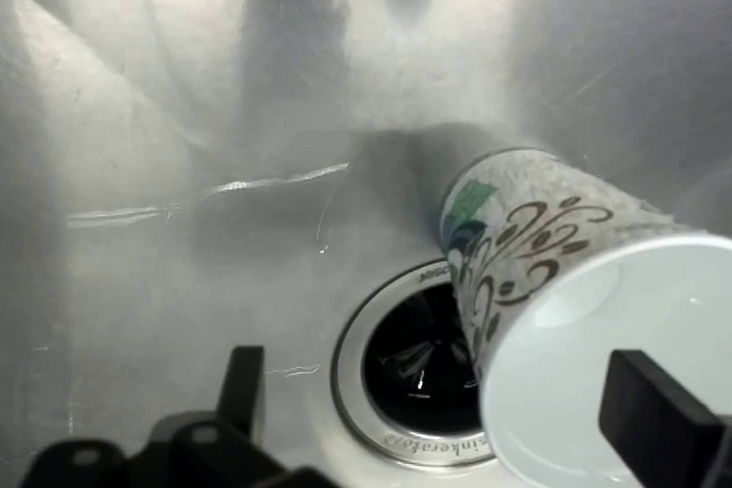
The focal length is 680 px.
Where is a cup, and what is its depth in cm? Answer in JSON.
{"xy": [719, 300], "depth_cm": 19.2}
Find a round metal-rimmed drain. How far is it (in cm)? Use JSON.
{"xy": [405, 384], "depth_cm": 32.3}
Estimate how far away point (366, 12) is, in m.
0.24
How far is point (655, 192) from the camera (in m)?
0.28
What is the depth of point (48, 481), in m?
0.10
